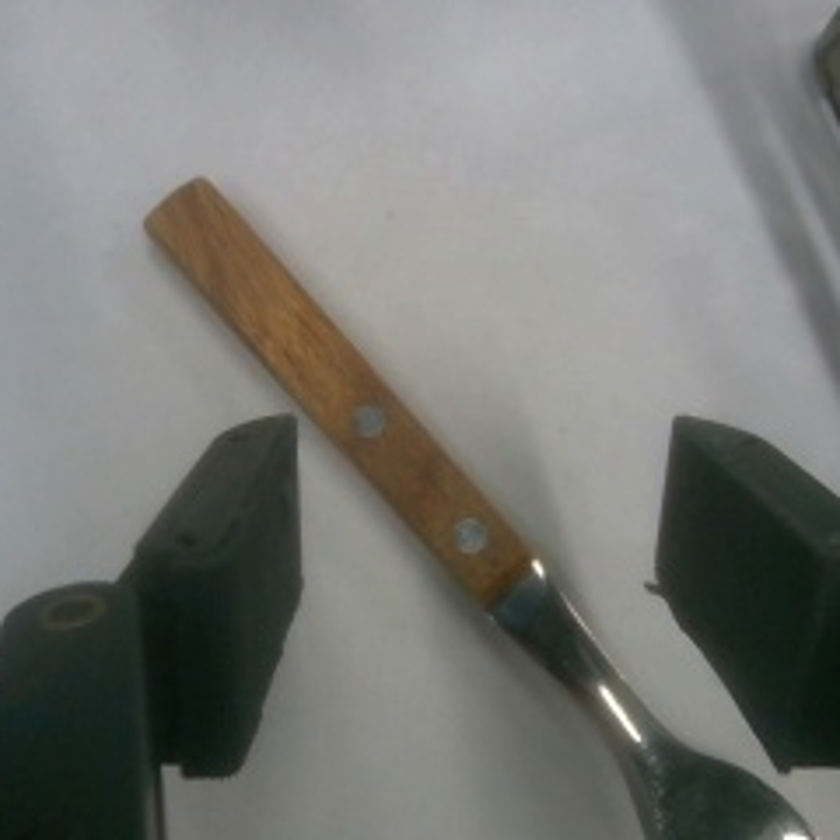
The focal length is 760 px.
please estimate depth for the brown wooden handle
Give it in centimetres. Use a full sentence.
The distance from the camera to the brown wooden handle is 14.6 cm.
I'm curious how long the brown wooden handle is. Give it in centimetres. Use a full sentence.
The estimated length of the brown wooden handle is 9.7 cm.
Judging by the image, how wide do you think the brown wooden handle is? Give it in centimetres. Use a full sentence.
The real-world width of the brown wooden handle is close to 1.4 cm.
